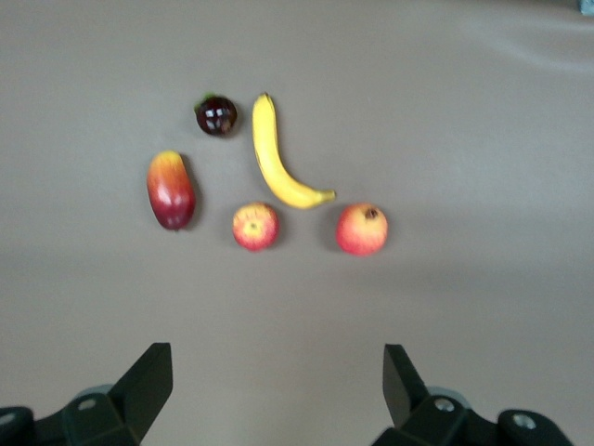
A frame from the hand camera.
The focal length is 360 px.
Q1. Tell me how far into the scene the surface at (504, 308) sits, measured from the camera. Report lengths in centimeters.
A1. 59.4

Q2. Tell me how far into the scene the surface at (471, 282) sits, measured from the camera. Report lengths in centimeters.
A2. 59.1

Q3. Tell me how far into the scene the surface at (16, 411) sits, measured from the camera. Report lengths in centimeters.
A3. 10.0

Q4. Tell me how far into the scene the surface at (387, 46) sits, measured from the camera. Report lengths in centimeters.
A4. 55.5

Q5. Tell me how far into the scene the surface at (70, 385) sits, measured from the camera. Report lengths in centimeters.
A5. 62.7

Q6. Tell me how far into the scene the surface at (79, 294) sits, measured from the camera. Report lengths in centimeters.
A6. 60.9

